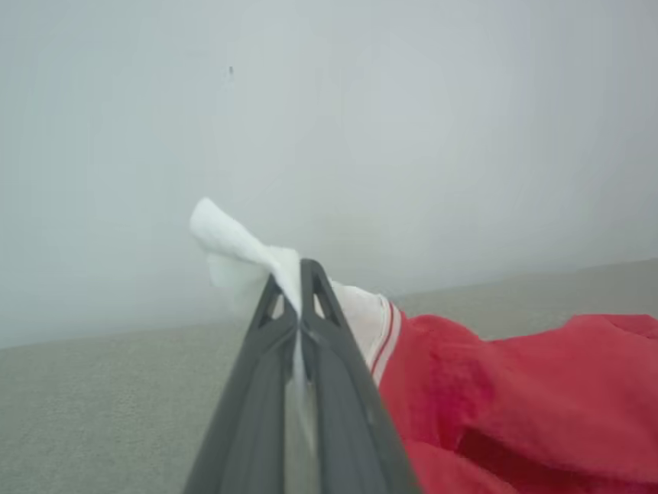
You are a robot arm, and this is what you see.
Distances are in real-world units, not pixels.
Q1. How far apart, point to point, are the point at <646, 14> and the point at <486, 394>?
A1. 69.8 centimeters.

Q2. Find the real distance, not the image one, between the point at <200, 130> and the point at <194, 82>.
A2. 5.5 centimeters.

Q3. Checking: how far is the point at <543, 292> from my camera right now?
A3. 44.3 centimeters.

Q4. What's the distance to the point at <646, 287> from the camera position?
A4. 47.5 centimeters.

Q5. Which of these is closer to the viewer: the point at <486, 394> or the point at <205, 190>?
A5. The point at <486, 394>.

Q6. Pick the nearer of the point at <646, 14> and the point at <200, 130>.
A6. The point at <200, 130>.

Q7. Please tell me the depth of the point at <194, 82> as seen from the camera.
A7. 42.9 centimeters.

